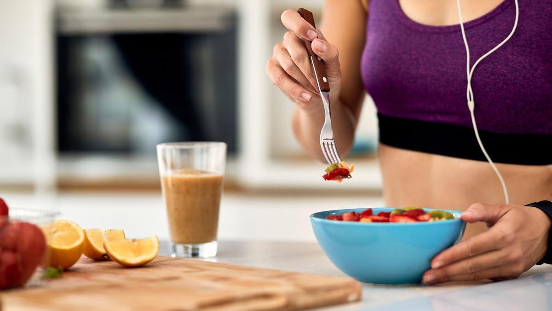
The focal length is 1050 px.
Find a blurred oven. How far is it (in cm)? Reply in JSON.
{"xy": [144, 78], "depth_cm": 286.4}
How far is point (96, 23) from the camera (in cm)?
284.1
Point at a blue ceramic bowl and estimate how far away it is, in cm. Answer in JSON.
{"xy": [384, 245], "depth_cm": 118.6}
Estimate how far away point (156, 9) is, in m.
2.821
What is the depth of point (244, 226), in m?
2.612
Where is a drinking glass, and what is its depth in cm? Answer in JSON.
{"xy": [192, 195], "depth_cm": 145.1}
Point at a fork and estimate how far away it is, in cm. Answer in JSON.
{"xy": [324, 95], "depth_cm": 137.3}
